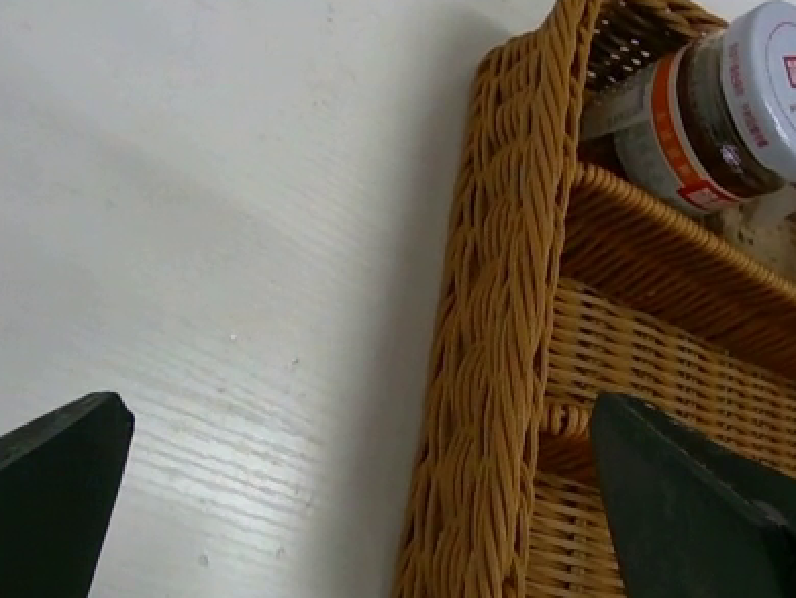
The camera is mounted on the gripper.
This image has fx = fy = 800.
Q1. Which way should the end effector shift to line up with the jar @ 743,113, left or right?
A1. Right

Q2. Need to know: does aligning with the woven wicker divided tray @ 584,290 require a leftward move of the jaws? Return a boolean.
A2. False

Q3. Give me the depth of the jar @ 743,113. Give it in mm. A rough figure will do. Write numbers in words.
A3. Two hundred fifty-six millimetres

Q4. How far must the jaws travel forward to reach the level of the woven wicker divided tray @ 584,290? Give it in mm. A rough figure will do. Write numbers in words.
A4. One hundred thirty-seven millimetres

